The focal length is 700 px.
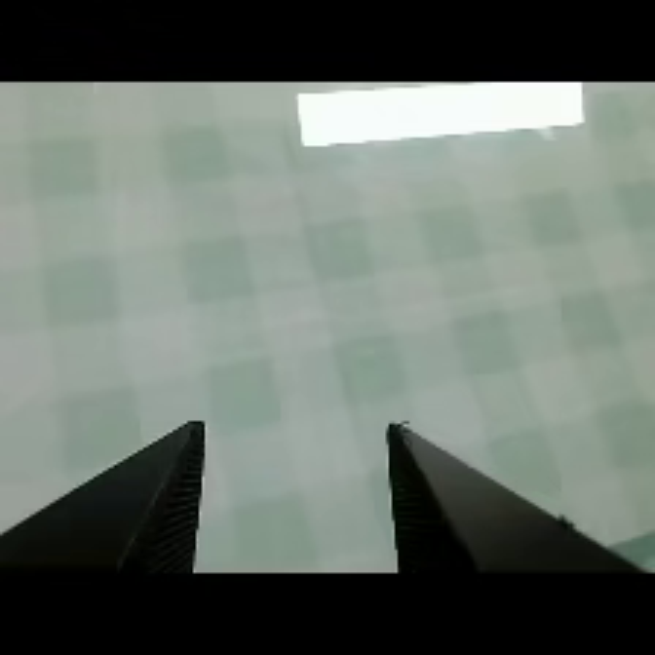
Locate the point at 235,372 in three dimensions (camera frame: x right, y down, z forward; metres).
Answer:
(-0.038, 0.019, 0.387)

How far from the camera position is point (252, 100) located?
0.448 meters

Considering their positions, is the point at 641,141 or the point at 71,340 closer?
the point at 71,340

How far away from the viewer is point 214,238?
41.0 centimetres

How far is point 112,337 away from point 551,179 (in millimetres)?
311

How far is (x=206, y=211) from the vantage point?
16.32 inches

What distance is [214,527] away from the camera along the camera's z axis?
0.359m

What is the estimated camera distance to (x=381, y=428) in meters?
0.397

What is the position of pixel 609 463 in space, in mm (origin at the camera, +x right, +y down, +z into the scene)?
(183, 75, 421)

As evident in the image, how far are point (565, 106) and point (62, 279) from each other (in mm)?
370

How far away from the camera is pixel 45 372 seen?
36.3 cm

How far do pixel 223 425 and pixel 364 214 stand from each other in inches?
6.30

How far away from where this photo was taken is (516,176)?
18.74 inches

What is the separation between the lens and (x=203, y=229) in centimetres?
41.0

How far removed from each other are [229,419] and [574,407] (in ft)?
0.691

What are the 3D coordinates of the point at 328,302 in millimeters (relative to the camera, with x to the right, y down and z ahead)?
(14, -21, 414)

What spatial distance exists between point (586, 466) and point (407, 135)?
23.8 cm

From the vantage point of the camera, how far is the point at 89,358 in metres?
0.371

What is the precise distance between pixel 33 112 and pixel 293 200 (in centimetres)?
16.0
